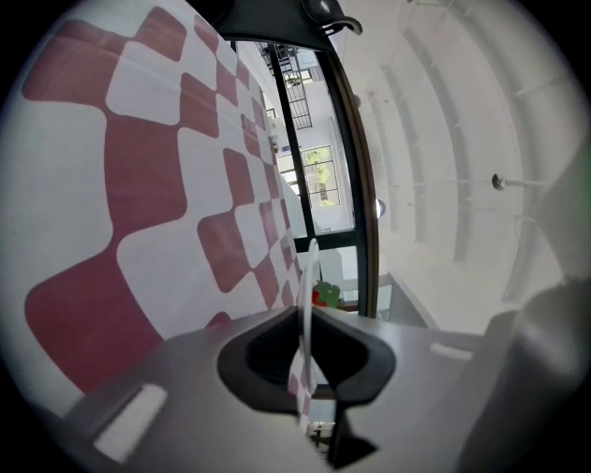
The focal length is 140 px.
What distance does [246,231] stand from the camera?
0.647ft

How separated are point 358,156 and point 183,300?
516mm

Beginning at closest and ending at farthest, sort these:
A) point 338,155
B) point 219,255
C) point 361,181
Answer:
1. point 219,255
2. point 361,181
3. point 338,155

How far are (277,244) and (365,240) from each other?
1.072ft

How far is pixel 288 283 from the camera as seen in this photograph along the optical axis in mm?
339

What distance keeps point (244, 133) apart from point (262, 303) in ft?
0.961

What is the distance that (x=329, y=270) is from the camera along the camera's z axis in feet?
6.911

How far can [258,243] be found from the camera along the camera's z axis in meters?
0.224

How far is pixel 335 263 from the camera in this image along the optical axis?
2.067 meters

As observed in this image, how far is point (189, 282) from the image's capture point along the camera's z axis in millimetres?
99

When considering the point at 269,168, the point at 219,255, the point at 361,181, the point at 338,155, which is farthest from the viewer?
the point at 338,155

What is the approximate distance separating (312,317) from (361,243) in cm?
44.1

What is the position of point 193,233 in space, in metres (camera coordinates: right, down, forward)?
(-0.091, -0.003, 0.111)

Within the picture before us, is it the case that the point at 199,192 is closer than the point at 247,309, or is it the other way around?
the point at 199,192

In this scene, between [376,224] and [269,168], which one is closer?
[269,168]

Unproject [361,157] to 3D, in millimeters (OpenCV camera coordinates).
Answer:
(207, -251, 391)

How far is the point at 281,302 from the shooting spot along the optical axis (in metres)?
0.275

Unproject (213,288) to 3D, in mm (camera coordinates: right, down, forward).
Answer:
(-80, 51, 122)

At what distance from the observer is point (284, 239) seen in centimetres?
35.0

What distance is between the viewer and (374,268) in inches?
18.98

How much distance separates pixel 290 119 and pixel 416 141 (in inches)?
149.82

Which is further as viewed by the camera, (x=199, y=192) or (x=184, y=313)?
(x=199, y=192)
